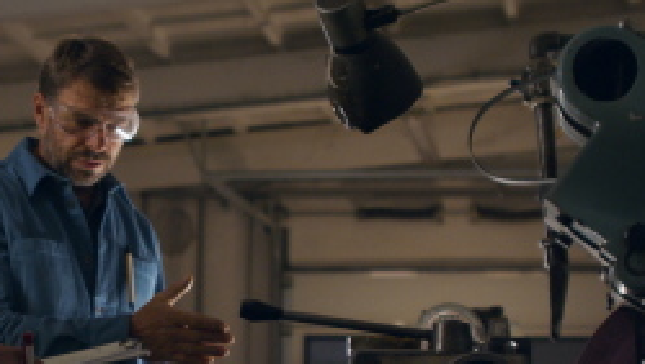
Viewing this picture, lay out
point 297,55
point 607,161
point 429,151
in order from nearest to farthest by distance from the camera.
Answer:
point 607,161, point 297,55, point 429,151

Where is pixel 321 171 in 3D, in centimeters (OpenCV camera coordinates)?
(-1, -6, 890)

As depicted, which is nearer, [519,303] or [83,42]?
[83,42]

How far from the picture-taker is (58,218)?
6.83 feet

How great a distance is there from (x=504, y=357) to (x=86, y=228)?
0.67 m

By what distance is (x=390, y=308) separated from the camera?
407 inches

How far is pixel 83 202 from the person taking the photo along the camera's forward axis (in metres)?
2.18

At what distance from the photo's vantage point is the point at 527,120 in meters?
8.95

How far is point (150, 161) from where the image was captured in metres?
9.55

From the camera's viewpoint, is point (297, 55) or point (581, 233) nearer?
point (581, 233)

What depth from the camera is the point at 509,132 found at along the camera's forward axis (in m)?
9.09

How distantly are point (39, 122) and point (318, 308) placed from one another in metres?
8.33

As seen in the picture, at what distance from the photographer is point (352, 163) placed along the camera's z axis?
9.49 m

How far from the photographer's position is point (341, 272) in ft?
34.4

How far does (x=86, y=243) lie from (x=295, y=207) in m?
8.58

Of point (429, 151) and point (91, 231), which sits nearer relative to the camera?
point (91, 231)

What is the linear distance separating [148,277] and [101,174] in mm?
193

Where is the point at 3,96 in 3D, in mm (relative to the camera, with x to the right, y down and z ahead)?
(-1855, -503, 7989)

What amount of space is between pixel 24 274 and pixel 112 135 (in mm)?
285

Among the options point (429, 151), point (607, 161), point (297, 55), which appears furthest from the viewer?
point (429, 151)

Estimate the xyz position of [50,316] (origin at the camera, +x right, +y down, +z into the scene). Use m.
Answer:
(-0.39, 0.19, 1.94)

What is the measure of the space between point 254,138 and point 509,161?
174 cm

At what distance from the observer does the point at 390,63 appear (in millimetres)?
2024
